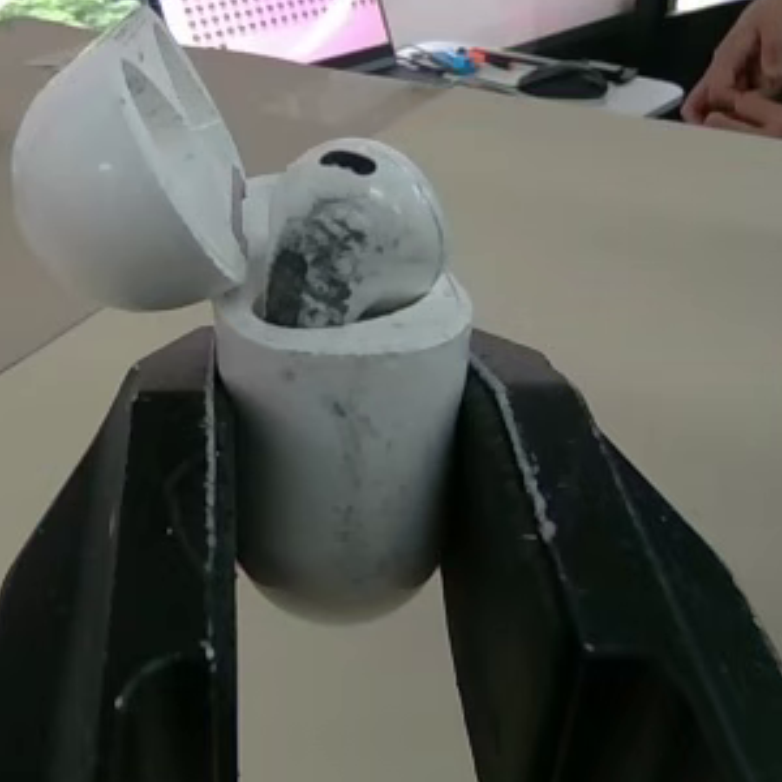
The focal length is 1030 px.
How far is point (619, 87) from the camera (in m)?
1.09
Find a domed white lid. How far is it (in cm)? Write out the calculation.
Position in the image: (126, 160)
Edges: (67, 65), (186, 303)
Apparent size = sqrt((186 - 67)^2 + (303 - 65)^2) = 266 px
Actual size: about 2.0 cm
Depth = focal length * actual size / apparent size = 1030 * 2.0 / 266 = 7.7 cm
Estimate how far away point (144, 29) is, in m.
0.08
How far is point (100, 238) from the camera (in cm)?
7.2
